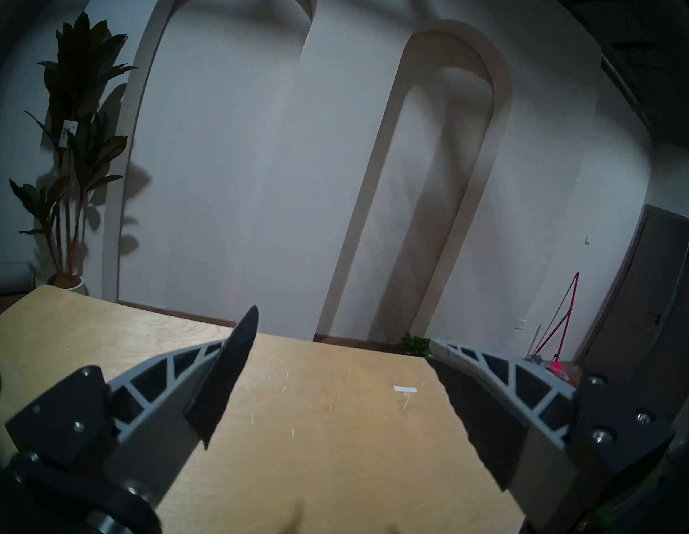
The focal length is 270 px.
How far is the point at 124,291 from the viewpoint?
1525mm

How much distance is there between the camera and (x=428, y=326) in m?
1.912

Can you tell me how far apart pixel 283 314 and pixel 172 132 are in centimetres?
121.6

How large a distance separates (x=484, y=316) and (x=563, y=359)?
1914 mm

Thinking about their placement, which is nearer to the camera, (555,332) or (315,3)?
(315,3)

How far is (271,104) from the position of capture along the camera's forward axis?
54.75 inches

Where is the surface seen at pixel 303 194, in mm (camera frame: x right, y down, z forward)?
(-219, -386, 1416)

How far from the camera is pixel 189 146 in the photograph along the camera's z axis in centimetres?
136.9

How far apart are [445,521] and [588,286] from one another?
345.4 centimetres

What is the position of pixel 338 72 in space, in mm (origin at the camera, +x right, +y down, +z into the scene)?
(-29, -977, 1248)

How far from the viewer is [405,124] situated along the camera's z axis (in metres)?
1.601

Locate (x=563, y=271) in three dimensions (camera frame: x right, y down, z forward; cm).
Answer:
(214.0, 4.3, 237.6)

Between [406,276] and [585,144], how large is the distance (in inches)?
69.88

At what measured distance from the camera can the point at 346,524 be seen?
21.9cm

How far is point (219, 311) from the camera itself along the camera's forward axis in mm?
1713

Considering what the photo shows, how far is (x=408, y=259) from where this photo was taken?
1.911m

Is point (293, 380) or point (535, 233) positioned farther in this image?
point (535, 233)

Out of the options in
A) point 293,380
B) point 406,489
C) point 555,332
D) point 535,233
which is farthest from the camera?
point 555,332

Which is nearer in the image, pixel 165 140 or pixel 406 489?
pixel 406 489

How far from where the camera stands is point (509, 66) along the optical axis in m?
1.420

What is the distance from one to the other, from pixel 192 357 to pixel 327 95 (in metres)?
1.490

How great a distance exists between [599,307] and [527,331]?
1268 millimetres

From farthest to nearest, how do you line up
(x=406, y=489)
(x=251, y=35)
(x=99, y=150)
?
(x=251, y=35) → (x=99, y=150) → (x=406, y=489)
